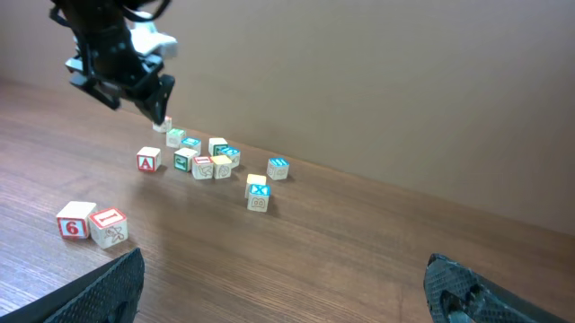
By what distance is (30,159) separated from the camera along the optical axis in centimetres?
46.5

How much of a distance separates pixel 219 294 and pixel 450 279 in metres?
0.268

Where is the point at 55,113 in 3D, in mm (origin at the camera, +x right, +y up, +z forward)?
(-513, 105, 645)

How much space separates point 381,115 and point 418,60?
11.7 centimetres

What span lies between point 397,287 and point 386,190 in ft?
0.865

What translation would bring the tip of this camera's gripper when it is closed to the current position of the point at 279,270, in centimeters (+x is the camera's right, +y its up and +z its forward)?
(-0.6, -9.6, 25.0)

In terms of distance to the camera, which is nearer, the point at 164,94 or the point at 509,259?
the point at 164,94

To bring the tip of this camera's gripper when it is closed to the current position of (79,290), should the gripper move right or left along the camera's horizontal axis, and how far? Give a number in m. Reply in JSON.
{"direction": "left", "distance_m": 0.048}

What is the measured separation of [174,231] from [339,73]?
411 millimetres

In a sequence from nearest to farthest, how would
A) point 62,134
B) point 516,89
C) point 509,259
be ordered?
point 509,259, point 516,89, point 62,134

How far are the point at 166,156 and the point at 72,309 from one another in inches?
20.52

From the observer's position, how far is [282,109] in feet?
2.064

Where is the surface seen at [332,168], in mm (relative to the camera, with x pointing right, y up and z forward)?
(106, -17, 641)

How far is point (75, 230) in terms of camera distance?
0.327 m

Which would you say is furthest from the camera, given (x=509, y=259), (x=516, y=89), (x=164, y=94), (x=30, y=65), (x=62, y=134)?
(x=30, y=65)

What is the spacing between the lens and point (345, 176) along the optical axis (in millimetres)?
613

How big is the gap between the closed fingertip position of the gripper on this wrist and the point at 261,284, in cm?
25.0

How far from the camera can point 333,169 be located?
635 mm

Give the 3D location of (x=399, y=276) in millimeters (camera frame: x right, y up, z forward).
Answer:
(146, -148, 369)

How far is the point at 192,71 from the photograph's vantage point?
65.4 cm

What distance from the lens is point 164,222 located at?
1.257 ft

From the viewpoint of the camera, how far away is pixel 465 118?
1.767ft

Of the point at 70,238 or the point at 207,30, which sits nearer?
the point at 70,238

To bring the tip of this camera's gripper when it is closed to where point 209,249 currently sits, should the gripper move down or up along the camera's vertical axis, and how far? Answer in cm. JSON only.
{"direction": "down", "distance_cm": 7.4}

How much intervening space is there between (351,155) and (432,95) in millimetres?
192

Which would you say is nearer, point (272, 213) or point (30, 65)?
point (272, 213)

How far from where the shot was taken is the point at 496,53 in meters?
0.491
